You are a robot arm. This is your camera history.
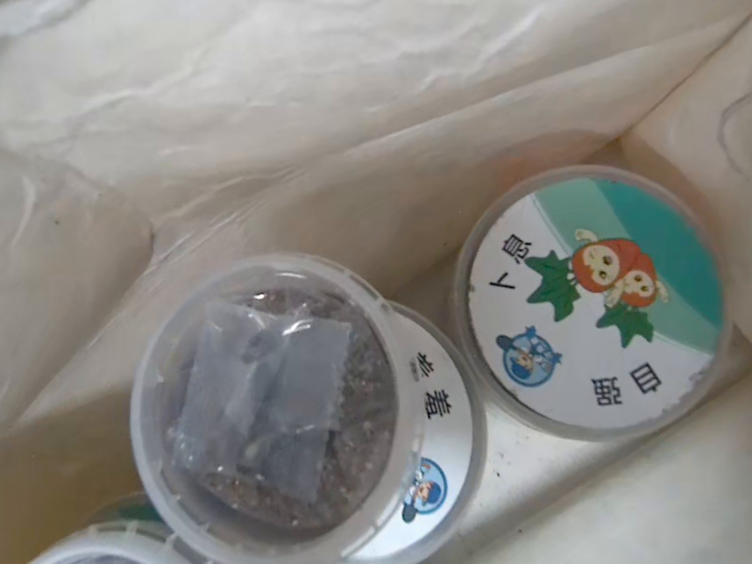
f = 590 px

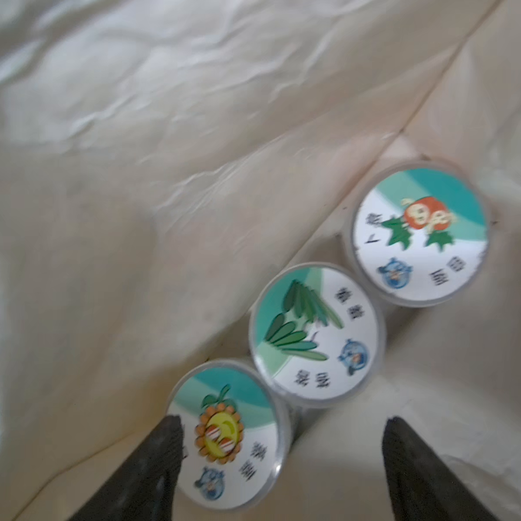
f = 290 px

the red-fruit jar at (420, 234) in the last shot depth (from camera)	17 centimetres
